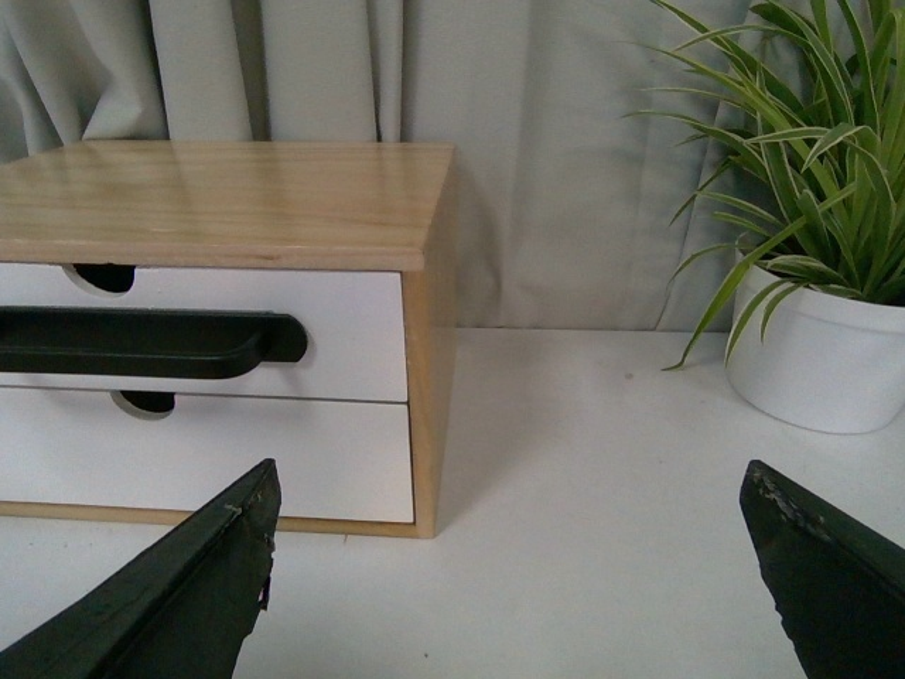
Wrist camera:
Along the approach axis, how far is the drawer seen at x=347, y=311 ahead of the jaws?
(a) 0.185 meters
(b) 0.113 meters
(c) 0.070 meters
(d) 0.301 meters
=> a
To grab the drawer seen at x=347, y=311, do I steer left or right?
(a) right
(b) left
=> b
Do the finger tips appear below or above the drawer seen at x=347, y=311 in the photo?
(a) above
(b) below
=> b
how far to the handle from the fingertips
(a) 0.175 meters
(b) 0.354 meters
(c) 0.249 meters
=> c
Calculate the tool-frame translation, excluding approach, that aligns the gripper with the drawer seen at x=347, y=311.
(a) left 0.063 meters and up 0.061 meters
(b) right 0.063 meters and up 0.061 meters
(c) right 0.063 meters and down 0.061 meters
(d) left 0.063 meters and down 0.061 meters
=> d
